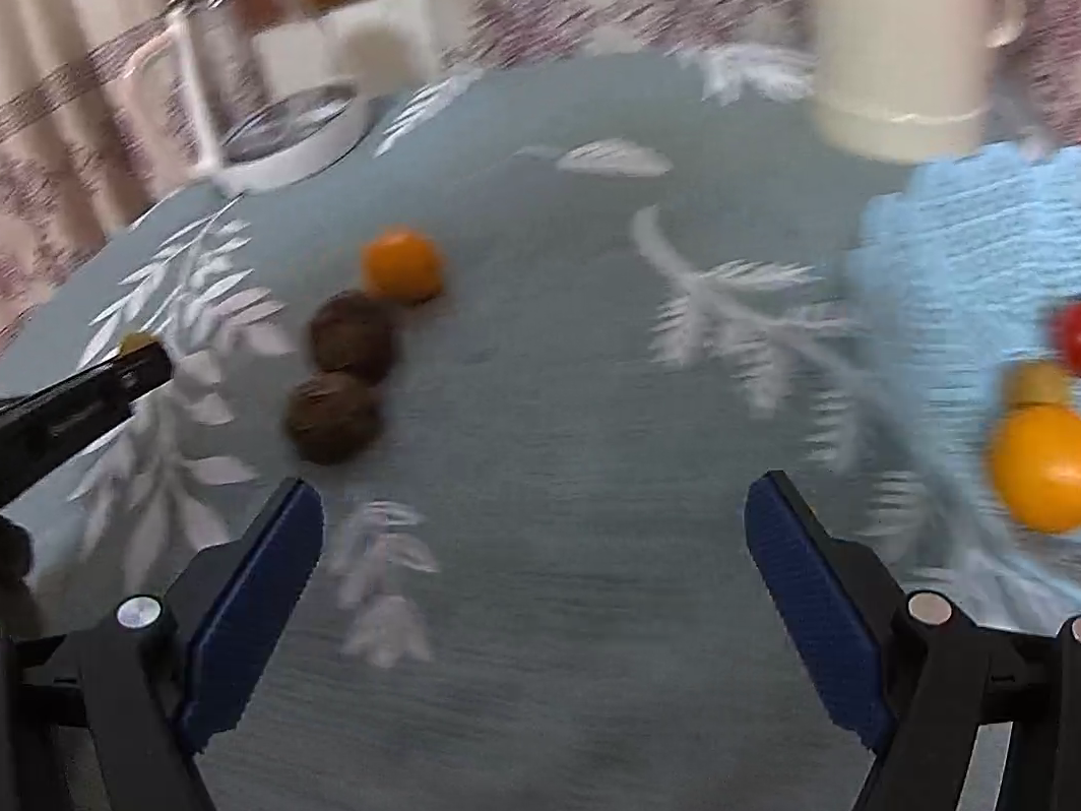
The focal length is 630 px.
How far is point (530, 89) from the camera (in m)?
0.501
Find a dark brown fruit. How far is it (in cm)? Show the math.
Location: (333, 415)
Endpoints: (311, 378), (354, 456)
Apparent span = √((354 − 311)² + (456 − 378)²) = 89 px
Physical span ≈ 3.5 cm
Depth = focal length × physical span ÷ apparent span = 630 × 3.5 ÷ 89 = 24.8 cm
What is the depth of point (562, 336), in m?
0.263
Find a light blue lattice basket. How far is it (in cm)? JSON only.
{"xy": [959, 268], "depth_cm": 20.7}
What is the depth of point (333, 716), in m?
0.150
